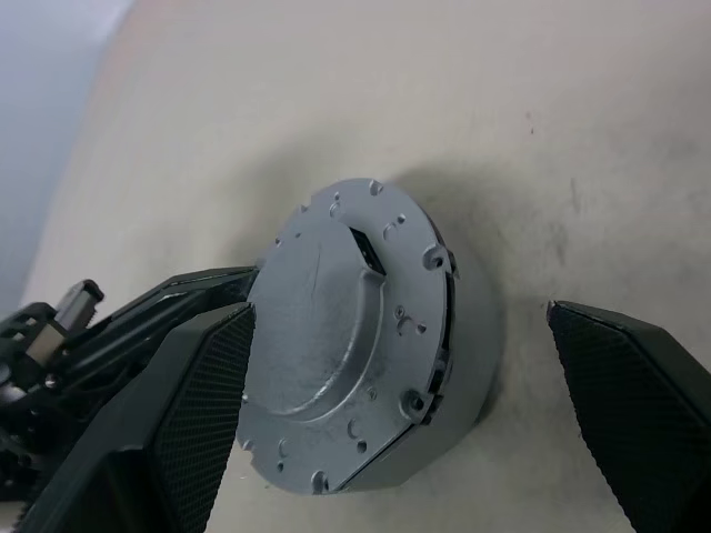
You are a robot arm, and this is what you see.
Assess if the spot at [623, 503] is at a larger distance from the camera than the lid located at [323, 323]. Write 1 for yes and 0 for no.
0
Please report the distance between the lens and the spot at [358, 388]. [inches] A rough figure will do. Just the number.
4
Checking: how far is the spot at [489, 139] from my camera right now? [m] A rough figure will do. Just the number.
0.16
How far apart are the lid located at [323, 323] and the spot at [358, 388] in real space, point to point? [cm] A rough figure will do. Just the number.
2
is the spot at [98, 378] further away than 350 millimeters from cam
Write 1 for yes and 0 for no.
0
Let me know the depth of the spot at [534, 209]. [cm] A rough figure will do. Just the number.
14
